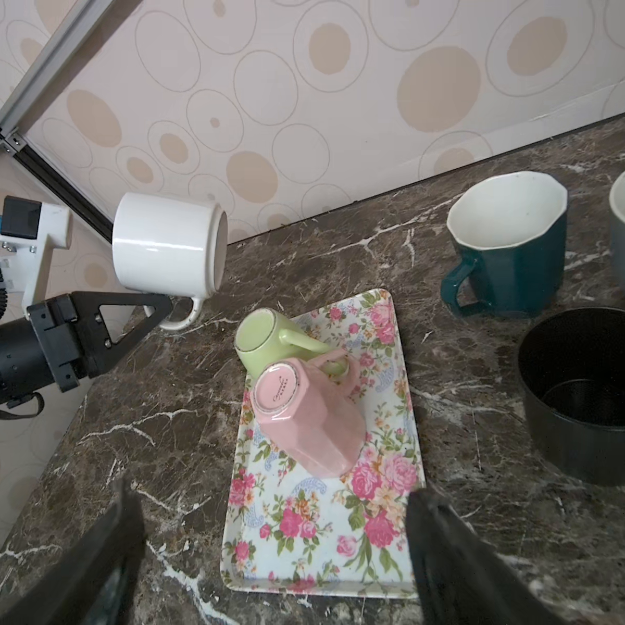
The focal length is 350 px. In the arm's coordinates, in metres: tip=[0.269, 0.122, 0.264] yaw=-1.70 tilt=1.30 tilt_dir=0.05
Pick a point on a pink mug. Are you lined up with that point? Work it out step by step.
Pink mug: at (310, 420)
Where the gripper would land if lowered vertically: (469, 620)
Error right in the image ≈ -0.067 m
Error up in the image ≈ 0.117 m
Image right, in the arm's axes = (cos(yaw), sin(yaw)) = (cos(-1.70), sin(-1.70)) = (-0.129, -0.992)
Image up, in the arm's axes = (-sin(yaw), cos(yaw)) = (0.992, -0.129)
Move = error right · image right + error up · image up = -0.067 · (-0.129, -0.992) + 0.117 · (0.992, -0.129) = (0.125, 0.051) m
Goal = tip + move = (0.269, 0.122) + (0.125, 0.051) = (0.394, 0.173) m
Length of the move = √(0.125² + 0.051²) = 0.135 m
Lined up (within 0.02 m)? 0.135 ≥ 0.02, so no
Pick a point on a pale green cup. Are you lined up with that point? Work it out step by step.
Pale green cup: at (272, 339)
Where the gripper would land if lowered vertically: (469, 620)
Error right in the image ≈ -0.099 m
Error up in the image ≈ 0.207 m
Image right, in the arm's axes = (cos(yaw), sin(yaw)) = (cos(-1.70), sin(-1.70)) = (-0.129, -0.992)
Image up, in the arm's axes = (-sin(yaw), cos(yaw)) = (0.992, -0.129)
Move = error right · image right + error up · image up = -0.099 · (-0.129, -0.992) + 0.207 · (0.992, -0.129) = (0.218, 0.072) m
Goal = tip + move = (0.269, 0.122) + (0.218, 0.072) = (0.487, 0.194) m
Length of the move = √(0.218² + 0.072²) = 0.230 m
Lined up (within 0.02 m)? 0.230 ≥ 0.02, so no
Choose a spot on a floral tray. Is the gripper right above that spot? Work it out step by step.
Floral tray: at (314, 537)
Where the gripper would land if lowered vertically: (469, 620)
Error right in the image ≈ -0.117 m
Error up in the image ≈ 0.061 m
Image right, in the arm's axes = (cos(yaw), sin(yaw)) = (cos(-1.70), sin(-1.70)) = (-0.129, -0.992)
Image up, in the arm's axes = (-sin(yaw), cos(yaw)) = (0.992, -0.129)
Move = error right · image right + error up · image up = -0.117 · (-0.129, -0.992) + 0.061 · (0.992, -0.129) = (0.076, 0.108) m
Goal = tip + move = (0.269, 0.122) + (0.076, 0.108) = (0.345, 0.230) m
Length of the move = √(0.076² + 0.108²) = 0.132 m
Lined up (within 0.02 m)? 0.132 ≥ 0.02, so no
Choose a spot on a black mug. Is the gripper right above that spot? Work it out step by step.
Black mug: at (605, 372)
Where the gripper would land if lowered vertically: (469, 620)
Error right in the image ≈ 0.146 m
Error up in the image ≈ 0.125 m
Image right, in the arm's axes = (cos(yaw), sin(yaw)) = (cos(-1.70), sin(-1.70)) = (-0.129, -0.992)
Image up, in the arm's axes = (-sin(yaw), cos(yaw)) = (0.992, -0.129)
Move = error right · image right + error up · image up = 0.146 · (-0.129, -0.992) + 0.125 · (0.992, -0.129) = (0.105, -0.161) m
Goal = tip + move = (0.269, 0.122) + (0.105, -0.161) = (0.374, -0.039) m
Length of the move = √(0.105² + (-0.161)²) = 0.192 m
Lined up (within 0.02 m)? 0.192 ≥ 0.02, so no
